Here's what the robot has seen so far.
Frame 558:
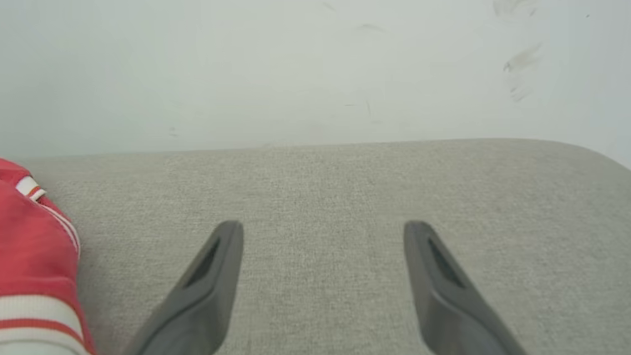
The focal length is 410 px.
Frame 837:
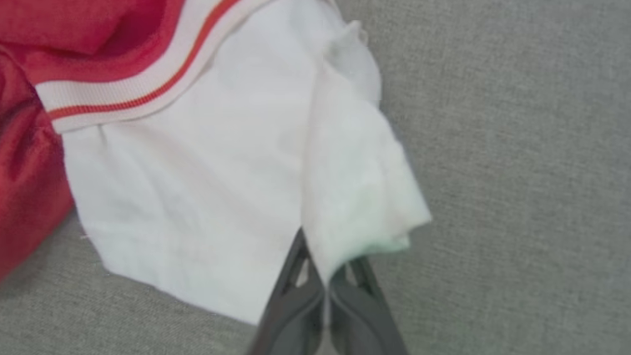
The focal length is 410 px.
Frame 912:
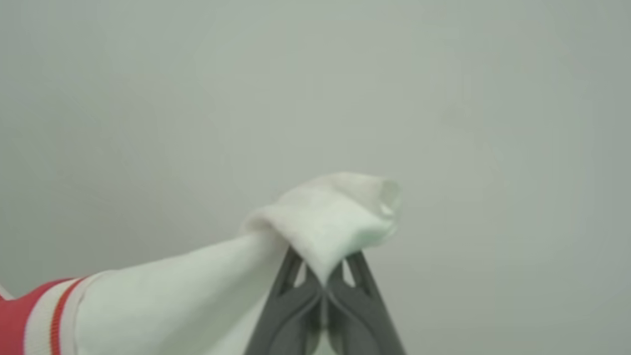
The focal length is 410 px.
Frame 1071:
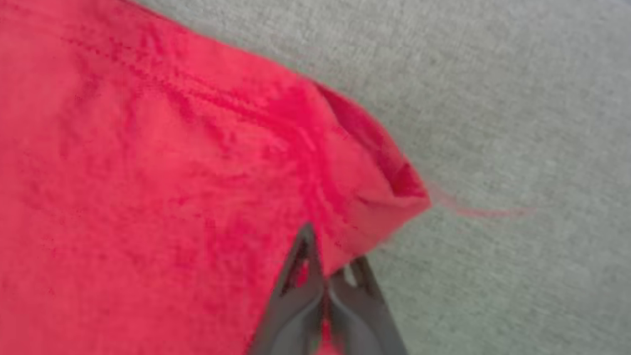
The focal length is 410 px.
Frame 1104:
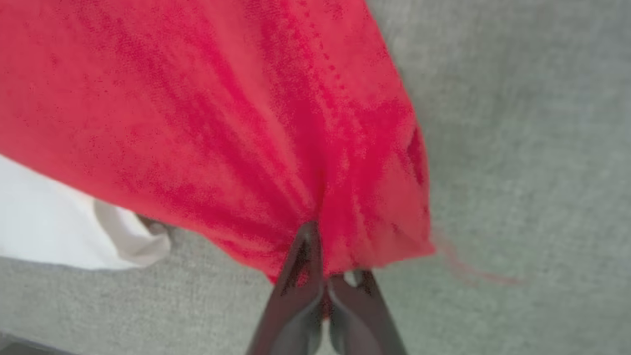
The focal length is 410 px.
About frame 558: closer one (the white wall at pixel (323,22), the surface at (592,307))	the surface at (592,307)
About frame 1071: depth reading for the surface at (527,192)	13.0 centimeters
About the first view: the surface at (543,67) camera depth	55.4 centimeters
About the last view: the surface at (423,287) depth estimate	12.1 centimeters
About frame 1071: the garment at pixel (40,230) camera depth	11.9 centimeters
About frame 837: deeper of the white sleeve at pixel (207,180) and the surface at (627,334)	the surface at (627,334)
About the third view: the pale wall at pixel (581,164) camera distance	36.4 centimeters
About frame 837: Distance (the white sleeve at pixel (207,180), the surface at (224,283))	3.3 centimeters
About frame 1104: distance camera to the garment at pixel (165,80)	11.4 centimeters
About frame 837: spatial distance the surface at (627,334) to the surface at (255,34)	17.7 centimeters
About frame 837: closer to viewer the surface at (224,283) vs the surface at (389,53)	the surface at (224,283)
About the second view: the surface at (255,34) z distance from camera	12.5 centimeters
